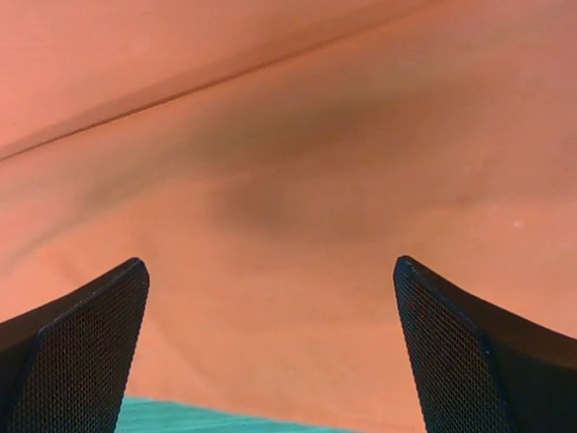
Q: Taking depth into account, what's the distance between point (x=565, y=340) and point (x=353, y=155) (centimeters)?
A: 9.3
Q: What's the distance to point (x=565, y=340) from the camera position (centimeters)?
A: 8.2
Q: What distance separates point (x=206, y=415) from point (x=4, y=259) (centimeters)?
A: 13.3
Q: Give me the difference in range between point (x=206, y=415) and point (x=4, y=259), the first being farther. Give it in centimeters.
A: 4.5
Q: How far away from the viewer does point (x=451, y=64) sit (centimeters)?
A: 13.9
Q: closest to cam between point (x=353, y=155) and point (x=408, y=33)?
A: point (x=408, y=33)
